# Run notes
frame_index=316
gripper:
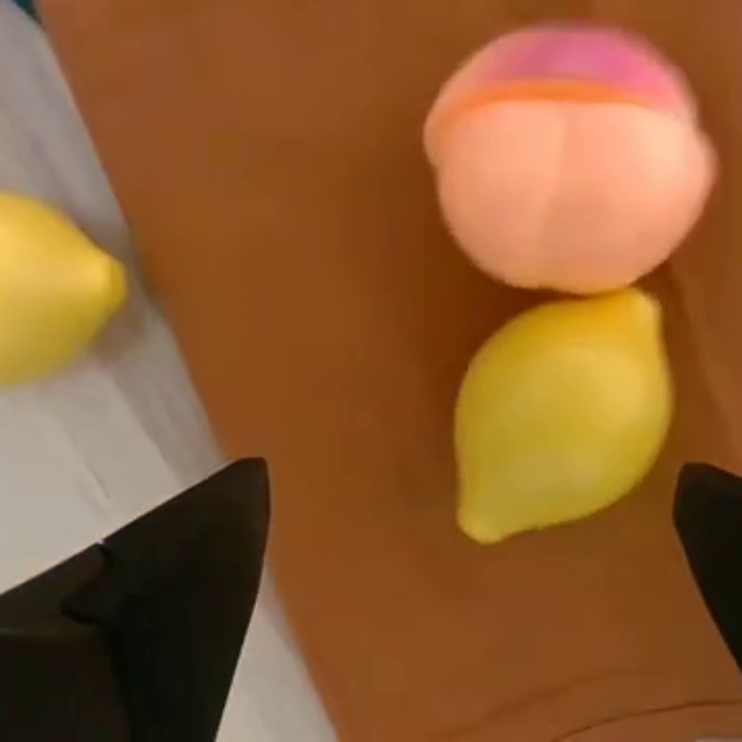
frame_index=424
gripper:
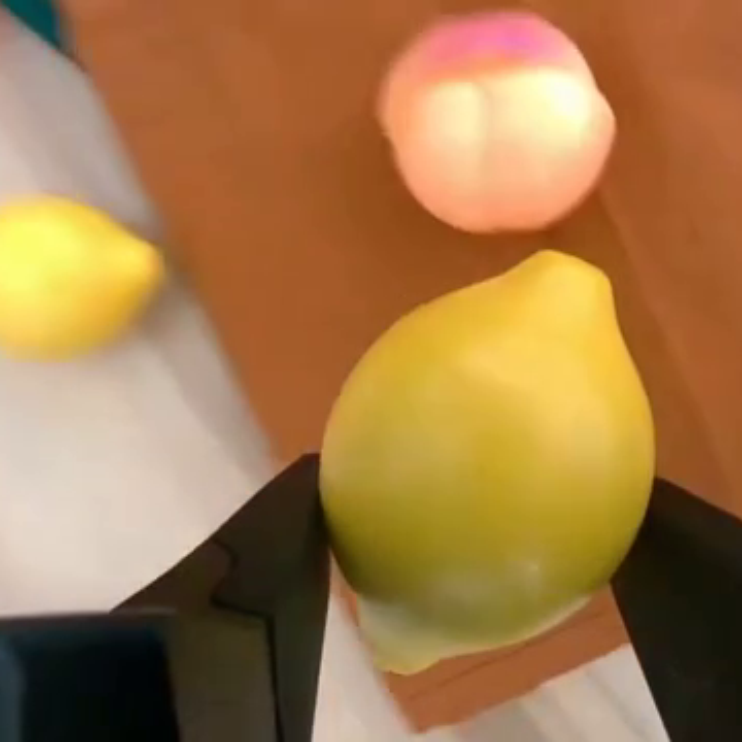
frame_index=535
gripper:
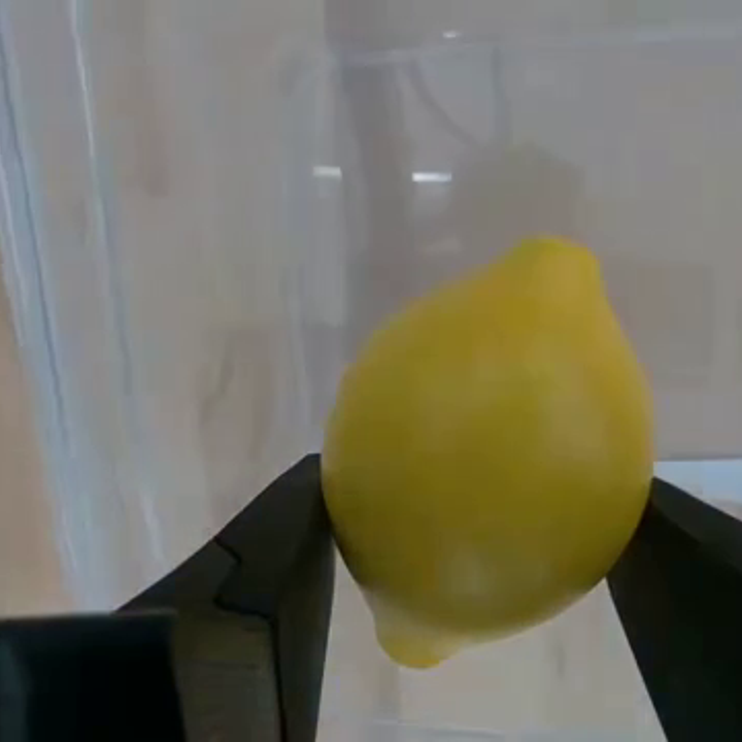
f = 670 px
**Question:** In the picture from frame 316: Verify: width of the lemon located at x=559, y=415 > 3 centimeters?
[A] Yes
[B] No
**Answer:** A

